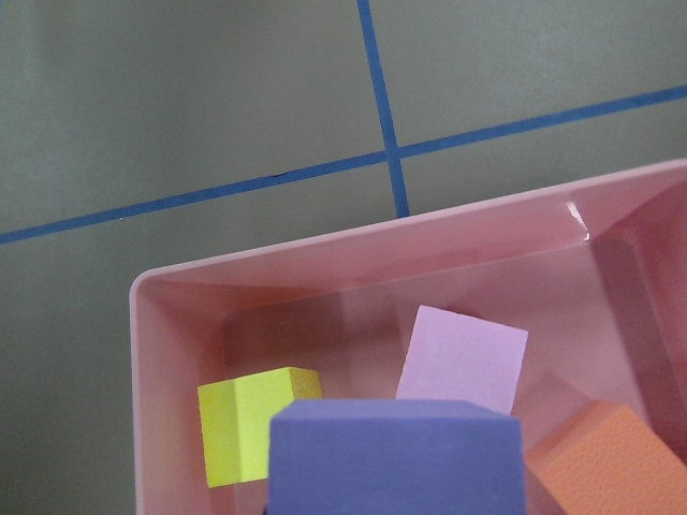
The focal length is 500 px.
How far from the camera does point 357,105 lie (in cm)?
41.1

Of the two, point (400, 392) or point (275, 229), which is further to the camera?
point (275, 229)

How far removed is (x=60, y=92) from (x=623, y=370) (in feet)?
1.78

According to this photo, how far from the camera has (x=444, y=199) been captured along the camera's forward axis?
0.38 m

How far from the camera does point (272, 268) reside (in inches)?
12.26

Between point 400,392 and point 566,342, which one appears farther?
point 566,342

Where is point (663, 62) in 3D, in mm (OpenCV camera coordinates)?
(237, -143, 365)

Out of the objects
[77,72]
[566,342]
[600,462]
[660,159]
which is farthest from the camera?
[77,72]

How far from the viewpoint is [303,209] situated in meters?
0.40

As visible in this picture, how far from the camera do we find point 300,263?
0.31 meters

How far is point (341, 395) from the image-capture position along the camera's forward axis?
35.1 cm

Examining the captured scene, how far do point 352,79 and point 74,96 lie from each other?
10.93 inches

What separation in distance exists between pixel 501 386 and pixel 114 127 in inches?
15.90

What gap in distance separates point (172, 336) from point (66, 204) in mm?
215

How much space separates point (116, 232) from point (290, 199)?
0.16m

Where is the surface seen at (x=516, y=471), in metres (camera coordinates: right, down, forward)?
(0.032, 0.040, 0.092)

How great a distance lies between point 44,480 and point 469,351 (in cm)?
34.8

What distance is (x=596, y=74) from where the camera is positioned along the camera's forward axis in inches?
14.73

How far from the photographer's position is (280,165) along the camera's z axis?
0.41 metres

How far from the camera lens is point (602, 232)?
32.9 centimetres

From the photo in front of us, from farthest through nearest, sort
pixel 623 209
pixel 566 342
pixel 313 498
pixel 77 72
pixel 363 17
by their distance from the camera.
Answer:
pixel 77 72
pixel 363 17
pixel 566 342
pixel 623 209
pixel 313 498

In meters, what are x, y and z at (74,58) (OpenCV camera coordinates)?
(-0.269, -0.198, 0.494)
